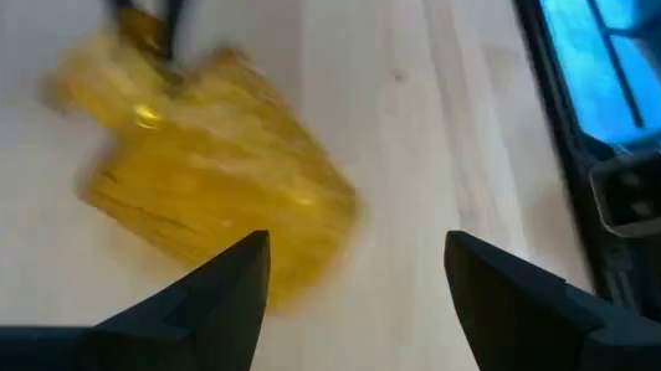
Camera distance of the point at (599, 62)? 186.5 cm
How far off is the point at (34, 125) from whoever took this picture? 16.2 cm
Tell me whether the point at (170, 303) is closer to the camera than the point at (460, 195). Yes
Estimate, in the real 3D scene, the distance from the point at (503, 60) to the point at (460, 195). 12.8 cm
